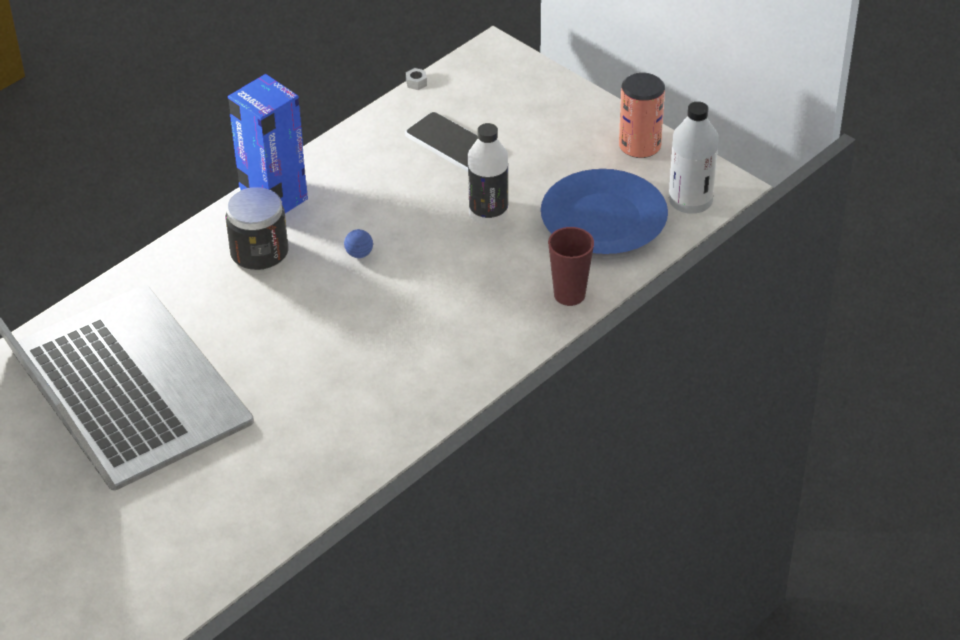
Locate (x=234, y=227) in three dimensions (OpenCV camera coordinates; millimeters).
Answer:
(-354, -133, 2946)

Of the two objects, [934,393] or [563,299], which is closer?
[563,299]

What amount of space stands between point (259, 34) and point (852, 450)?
1844mm

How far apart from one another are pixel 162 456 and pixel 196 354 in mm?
191

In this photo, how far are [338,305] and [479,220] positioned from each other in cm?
26.6

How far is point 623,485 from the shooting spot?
2950mm

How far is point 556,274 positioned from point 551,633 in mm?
544

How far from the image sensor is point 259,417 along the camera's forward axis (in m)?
2.79

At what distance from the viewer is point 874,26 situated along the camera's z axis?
4.93m

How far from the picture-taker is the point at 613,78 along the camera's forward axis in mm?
3466

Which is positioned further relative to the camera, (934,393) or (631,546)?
(934,393)

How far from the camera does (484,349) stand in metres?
2.88

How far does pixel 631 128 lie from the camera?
3.12 meters

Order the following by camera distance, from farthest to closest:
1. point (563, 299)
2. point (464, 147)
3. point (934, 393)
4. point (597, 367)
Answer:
point (934, 393) > point (464, 147) > point (563, 299) > point (597, 367)

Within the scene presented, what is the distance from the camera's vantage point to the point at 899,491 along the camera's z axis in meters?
3.90

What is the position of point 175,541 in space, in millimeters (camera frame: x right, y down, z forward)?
(-393, 286, 2637)

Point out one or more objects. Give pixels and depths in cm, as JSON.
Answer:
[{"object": "laptop", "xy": [130, 386], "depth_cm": 281.5}, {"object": "jar", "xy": [256, 228], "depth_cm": 293.5}]

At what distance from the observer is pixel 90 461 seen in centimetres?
273.1
